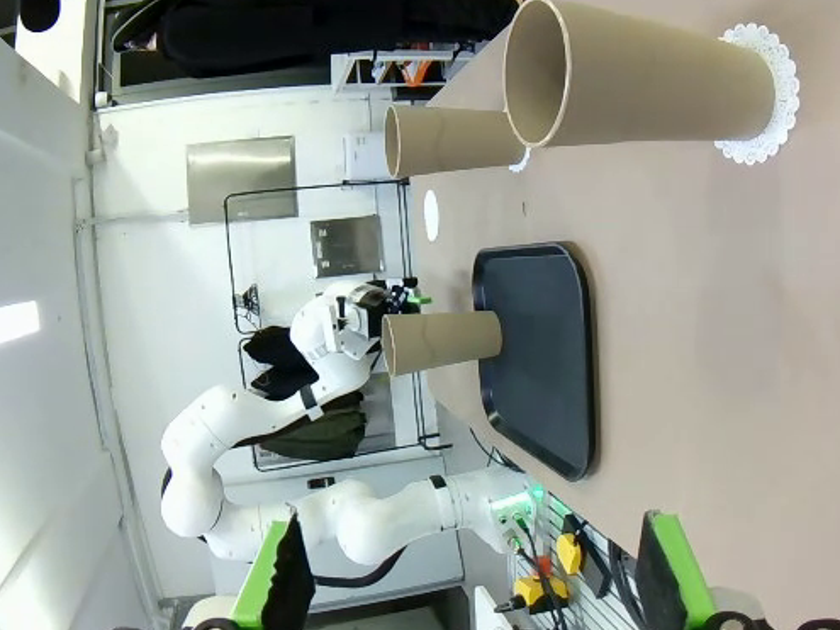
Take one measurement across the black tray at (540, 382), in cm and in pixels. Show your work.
Actual size ~ 26.3 cm
Edges: (528, 246), (544, 463)
Size in pixels = sqrt((544 - 528)**2 + (463 - 246)**2) = 218 px
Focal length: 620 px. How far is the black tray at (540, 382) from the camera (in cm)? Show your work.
Depth = focal length * actual size / size in pixels = 620 * 26.3 / 218 = 74.8 cm
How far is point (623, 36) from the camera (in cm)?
28.1
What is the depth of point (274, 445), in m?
4.21
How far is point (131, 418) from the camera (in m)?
4.16
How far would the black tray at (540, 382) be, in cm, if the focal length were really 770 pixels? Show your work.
Depth = focal length * actual size / size in pixels = 770 * 26.3 / 218 = 92.9 cm
